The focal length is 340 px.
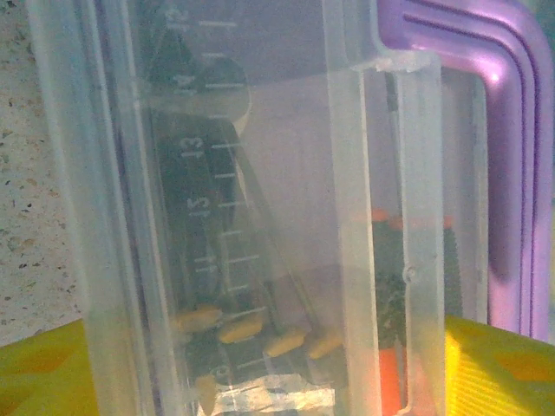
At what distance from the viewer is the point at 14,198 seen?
141 mm

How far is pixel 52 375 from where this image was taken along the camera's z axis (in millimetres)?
61

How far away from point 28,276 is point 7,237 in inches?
0.73

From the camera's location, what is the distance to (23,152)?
141mm

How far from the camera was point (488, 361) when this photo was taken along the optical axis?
66 millimetres

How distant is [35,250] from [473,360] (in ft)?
0.545

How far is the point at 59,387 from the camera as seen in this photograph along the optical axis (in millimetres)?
61

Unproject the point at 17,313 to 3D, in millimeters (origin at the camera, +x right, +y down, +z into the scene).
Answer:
(-112, 46, 144)

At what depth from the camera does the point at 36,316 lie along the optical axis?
148 millimetres

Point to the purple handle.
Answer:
[507, 165]

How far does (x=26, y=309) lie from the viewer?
14.5cm

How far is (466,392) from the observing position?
0.073 metres

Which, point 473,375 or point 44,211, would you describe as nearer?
point 473,375

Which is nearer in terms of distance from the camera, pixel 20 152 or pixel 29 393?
pixel 29 393

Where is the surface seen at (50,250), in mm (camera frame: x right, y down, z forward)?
(-101, 19, 149)

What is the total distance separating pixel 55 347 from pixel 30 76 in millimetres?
124

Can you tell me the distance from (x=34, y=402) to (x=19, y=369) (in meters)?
0.018
